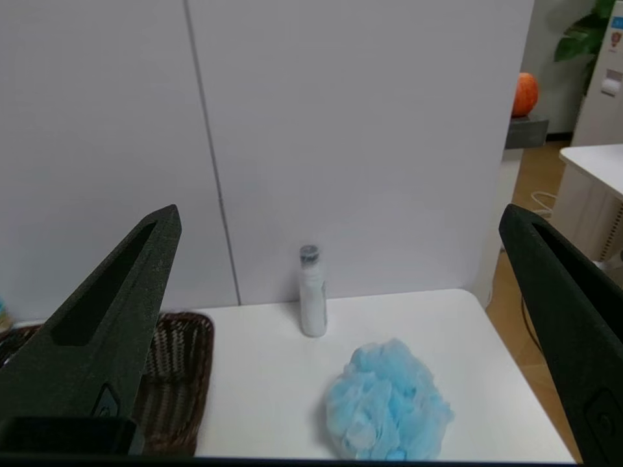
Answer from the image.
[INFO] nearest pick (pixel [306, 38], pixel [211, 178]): Pixel [306, 38]
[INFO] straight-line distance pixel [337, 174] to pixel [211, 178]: 0.174 m
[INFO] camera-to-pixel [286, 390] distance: 0.561 m
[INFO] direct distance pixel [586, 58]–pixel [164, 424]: 3.286 m
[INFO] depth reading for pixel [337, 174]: 0.589 m
